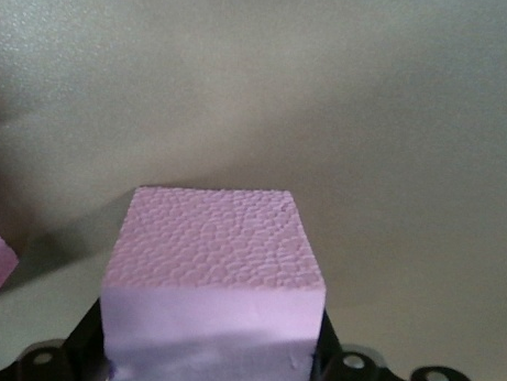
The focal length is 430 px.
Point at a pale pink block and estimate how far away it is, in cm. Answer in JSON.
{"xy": [215, 292], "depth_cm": 11.1}
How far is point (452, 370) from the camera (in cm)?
10.4
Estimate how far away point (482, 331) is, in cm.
19.9
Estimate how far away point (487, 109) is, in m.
0.158
